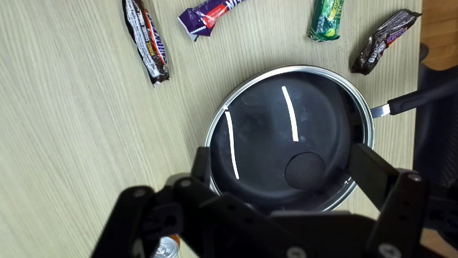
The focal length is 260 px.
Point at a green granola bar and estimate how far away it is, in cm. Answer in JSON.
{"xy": [333, 13], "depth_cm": 39.0}
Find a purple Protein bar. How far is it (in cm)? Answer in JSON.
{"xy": [198, 18], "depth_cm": 35.9}
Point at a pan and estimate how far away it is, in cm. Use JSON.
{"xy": [293, 116], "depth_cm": 45.9}
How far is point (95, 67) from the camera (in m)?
0.388
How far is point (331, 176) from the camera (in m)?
0.490
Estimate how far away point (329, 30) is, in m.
0.400
